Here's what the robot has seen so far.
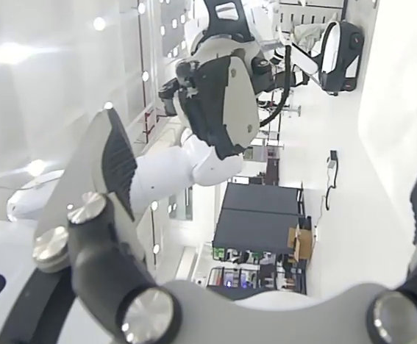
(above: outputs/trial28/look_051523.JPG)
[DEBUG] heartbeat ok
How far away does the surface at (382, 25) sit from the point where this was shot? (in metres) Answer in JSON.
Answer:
{"answer_m": 0.52}
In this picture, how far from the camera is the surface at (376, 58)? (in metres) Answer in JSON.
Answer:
{"answer_m": 0.55}
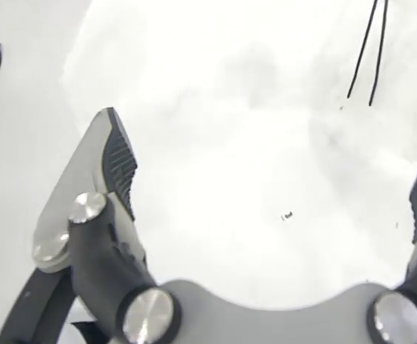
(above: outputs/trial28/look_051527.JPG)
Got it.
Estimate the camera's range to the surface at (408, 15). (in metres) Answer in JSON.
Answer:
{"answer_m": 0.19}
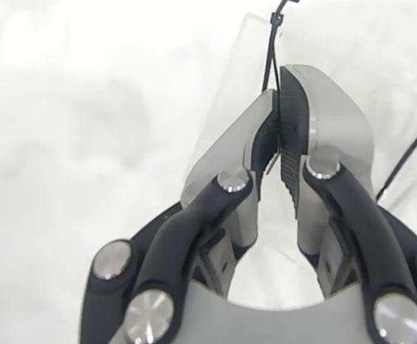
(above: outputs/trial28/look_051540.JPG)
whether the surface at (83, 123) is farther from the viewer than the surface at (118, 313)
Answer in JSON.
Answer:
{"answer": true}
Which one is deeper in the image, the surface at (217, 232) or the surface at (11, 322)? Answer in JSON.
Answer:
{"answer": "surface at (11, 322)"}
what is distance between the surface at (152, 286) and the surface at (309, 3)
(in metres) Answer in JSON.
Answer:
{"answer_m": 0.14}
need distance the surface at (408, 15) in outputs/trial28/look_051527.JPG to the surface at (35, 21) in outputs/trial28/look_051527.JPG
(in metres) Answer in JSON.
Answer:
{"answer_m": 3.08}
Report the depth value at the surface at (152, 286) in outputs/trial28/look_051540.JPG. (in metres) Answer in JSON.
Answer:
{"answer_m": 0.07}
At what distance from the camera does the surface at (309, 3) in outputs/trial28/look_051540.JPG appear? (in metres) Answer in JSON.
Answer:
{"answer_m": 0.15}
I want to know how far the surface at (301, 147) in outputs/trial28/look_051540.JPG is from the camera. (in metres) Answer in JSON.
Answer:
{"answer_m": 0.09}
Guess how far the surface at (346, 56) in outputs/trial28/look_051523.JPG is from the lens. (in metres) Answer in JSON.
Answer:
{"answer_m": 2.69}
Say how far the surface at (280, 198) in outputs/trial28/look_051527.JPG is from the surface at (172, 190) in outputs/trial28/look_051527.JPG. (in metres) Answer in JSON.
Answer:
{"answer_m": 0.14}
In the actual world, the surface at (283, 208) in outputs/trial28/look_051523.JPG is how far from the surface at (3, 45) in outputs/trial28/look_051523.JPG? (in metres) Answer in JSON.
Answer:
{"answer_m": 4.56}
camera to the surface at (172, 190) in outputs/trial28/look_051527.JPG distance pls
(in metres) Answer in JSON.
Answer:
{"answer_m": 0.39}
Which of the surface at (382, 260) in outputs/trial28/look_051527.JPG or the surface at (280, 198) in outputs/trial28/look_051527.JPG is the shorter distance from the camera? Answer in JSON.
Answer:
{"answer": "surface at (382, 260) in outputs/trial28/look_051527.JPG"}
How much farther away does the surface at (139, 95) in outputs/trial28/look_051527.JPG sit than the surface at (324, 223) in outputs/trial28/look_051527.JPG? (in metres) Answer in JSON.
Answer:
{"answer_m": 0.17}
